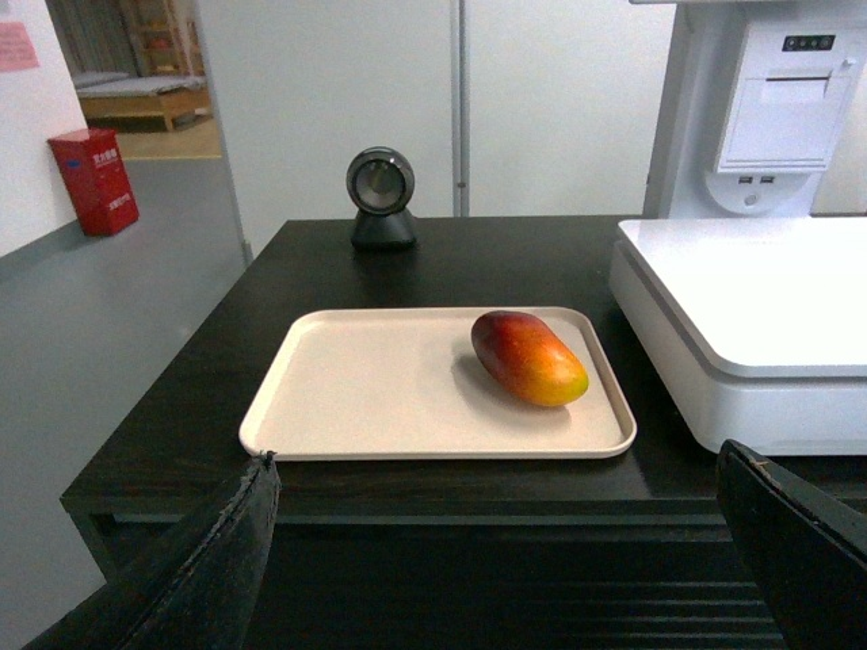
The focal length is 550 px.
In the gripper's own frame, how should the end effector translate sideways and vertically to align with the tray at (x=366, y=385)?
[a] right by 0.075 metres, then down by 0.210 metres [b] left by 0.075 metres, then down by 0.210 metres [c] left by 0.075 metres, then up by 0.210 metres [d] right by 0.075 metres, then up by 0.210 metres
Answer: [b] left by 0.075 metres, then down by 0.210 metres
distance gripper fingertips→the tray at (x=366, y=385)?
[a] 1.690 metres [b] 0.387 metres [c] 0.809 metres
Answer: [b] 0.387 metres
